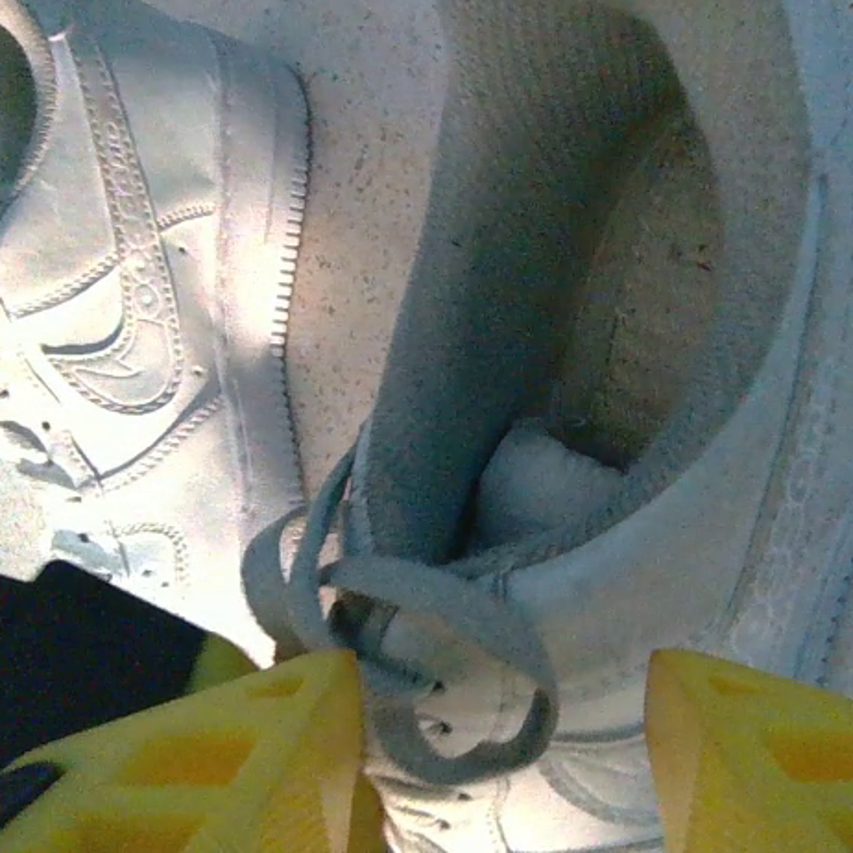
Q: what's the side-to-side gap from the fingers to the shoe near (x=109, y=300)
A: left: 122 millimetres
Q: How far must the end effector move forward until its tips are level with the shoe near (x=109, y=300)?
A: 150 millimetres
Q: From the wrist camera's point of view, how high or low is the shoe near (x=109, y=300) relative to the gripper's aim?
A: up: 5 millimetres
